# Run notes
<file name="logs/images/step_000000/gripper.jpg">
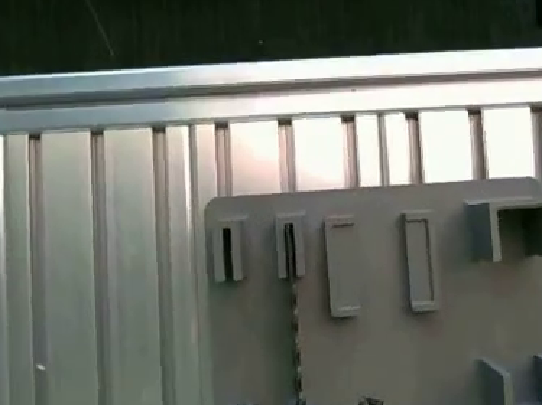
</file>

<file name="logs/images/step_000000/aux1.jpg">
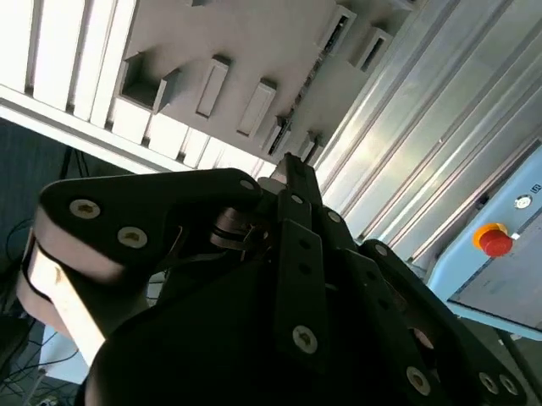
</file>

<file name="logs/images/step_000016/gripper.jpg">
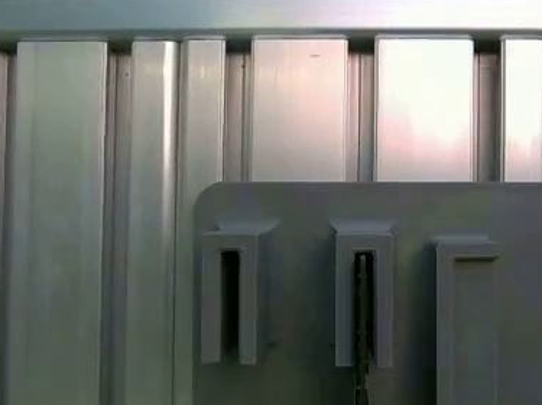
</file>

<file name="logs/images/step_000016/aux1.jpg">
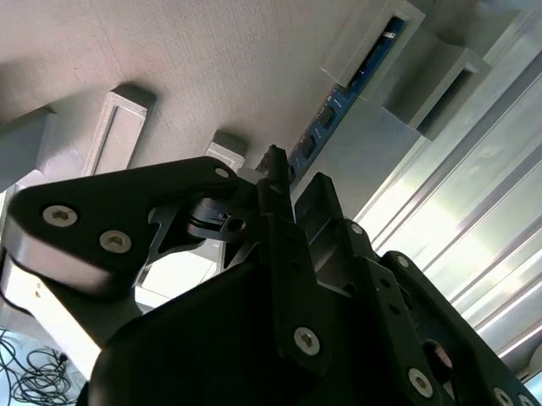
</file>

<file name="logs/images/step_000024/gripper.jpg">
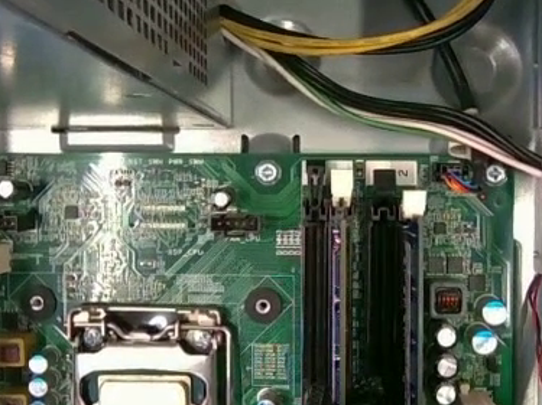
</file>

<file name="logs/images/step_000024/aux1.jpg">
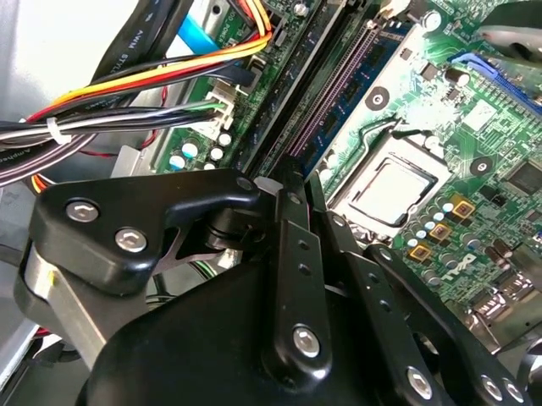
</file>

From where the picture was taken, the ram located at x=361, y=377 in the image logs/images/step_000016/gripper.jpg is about 15.8 cm away.
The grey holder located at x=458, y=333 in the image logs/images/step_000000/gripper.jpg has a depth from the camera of 34.1 cm.
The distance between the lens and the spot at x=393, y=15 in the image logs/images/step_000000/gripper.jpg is 114.8 cm.
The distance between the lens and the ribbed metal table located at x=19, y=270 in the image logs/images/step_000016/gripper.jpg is 19.3 cm.
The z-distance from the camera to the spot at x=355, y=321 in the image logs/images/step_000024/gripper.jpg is 17.5 cm.
